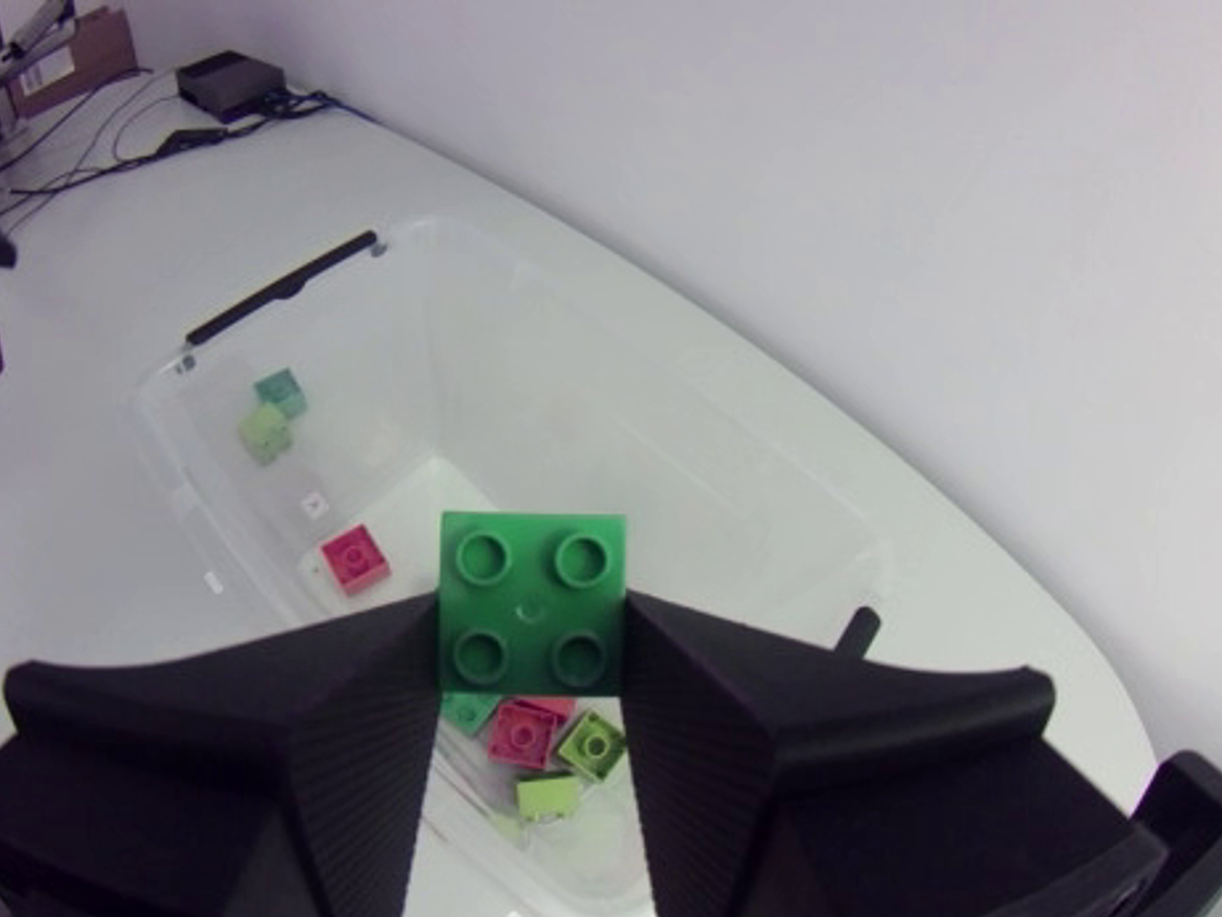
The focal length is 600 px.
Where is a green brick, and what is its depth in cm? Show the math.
Pixel: (531, 602)
Edge pixels: (532, 515), (532, 695)
Apparent size = 695 - 515 = 180 px
Physical size ≈ 3.0 cm
Distance = focal length · physical size / apparent size = 600 · 3.0 / 180 = 10.0 cm
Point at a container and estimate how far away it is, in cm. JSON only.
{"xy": [589, 375], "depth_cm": 27.7}
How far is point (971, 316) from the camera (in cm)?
36.3
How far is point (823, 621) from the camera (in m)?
0.209
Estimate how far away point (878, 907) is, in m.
0.025
